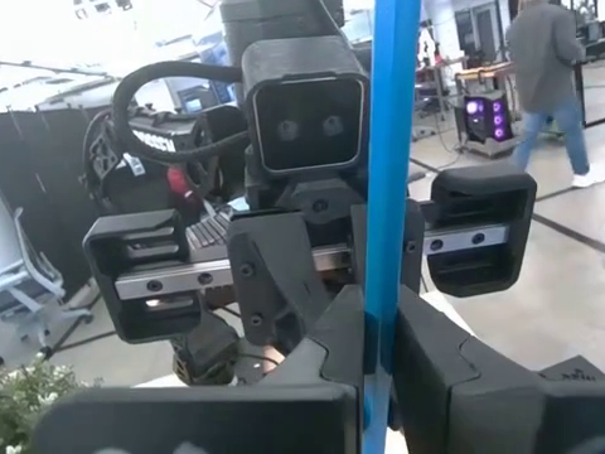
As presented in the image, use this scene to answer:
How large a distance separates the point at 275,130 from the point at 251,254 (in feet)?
0.16

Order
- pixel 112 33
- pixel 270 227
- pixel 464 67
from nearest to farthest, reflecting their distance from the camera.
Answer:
pixel 270 227 → pixel 112 33 → pixel 464 67

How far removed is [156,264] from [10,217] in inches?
164.99

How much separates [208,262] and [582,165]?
375.5cm

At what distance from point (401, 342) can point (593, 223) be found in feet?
9.91

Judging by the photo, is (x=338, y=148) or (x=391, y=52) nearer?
(x=391, y=52)

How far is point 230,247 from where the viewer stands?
0.15 metres

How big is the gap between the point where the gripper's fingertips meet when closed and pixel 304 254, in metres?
0.05

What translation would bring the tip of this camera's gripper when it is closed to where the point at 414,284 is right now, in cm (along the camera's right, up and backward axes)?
(2.1, -0.1, -3.5)

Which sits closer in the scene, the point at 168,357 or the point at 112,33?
the point at 168,357

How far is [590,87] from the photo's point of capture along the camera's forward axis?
4972mm

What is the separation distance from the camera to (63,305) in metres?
3.48

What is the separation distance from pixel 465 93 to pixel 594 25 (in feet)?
5.91

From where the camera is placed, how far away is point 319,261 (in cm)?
16.6

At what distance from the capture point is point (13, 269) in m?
3.56

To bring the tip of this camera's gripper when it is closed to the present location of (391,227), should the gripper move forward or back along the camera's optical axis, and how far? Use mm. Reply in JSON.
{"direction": "back", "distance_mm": 28}

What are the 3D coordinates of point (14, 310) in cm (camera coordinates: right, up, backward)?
(-218.4, -63.8, -325.9)

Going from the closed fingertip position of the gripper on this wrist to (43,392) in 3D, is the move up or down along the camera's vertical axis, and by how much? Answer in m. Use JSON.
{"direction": "down", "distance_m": 0.177}

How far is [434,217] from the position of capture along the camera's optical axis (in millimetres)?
178

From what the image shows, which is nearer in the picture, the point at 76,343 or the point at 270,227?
the point at 270,227

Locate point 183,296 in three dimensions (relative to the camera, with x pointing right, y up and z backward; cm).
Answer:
(-5.1, -3.0, -18.1)

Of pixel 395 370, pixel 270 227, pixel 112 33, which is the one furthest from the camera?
pixel 112 33

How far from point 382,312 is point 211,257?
102 mm

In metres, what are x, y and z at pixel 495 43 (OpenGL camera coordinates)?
(2.369, 2.248, -4.792)

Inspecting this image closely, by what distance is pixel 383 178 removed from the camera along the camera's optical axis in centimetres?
7.7

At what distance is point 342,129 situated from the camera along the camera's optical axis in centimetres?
16.4

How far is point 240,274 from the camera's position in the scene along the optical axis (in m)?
0.15
